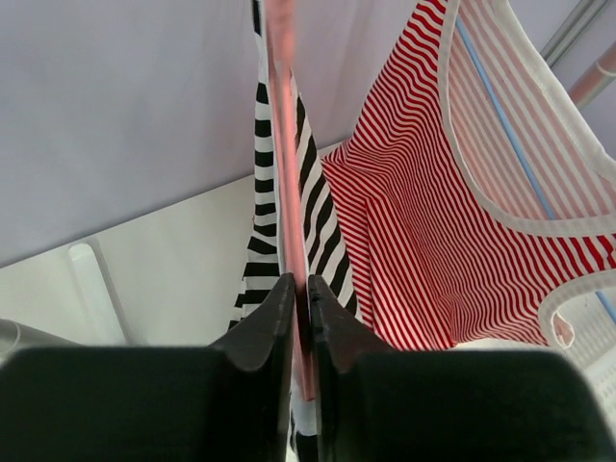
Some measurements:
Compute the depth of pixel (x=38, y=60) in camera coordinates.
0.304 meters

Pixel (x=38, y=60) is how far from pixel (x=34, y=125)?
0.073 meters

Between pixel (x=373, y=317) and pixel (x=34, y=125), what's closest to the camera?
pixel (x=34, y=125)

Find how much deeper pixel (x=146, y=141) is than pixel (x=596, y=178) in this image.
0.196 meters

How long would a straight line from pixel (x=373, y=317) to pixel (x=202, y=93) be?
0.355 meters

